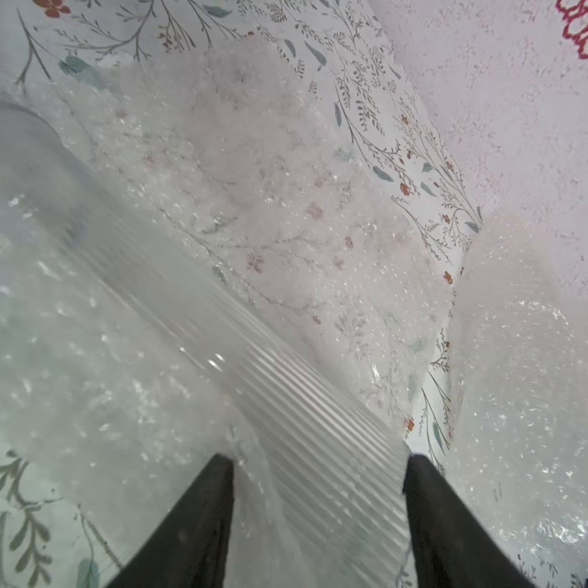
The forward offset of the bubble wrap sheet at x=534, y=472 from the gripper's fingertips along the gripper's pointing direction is 9.5 cm.
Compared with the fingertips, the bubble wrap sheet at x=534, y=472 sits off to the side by 15.3 cm right.
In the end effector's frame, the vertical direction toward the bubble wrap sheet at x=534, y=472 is down.
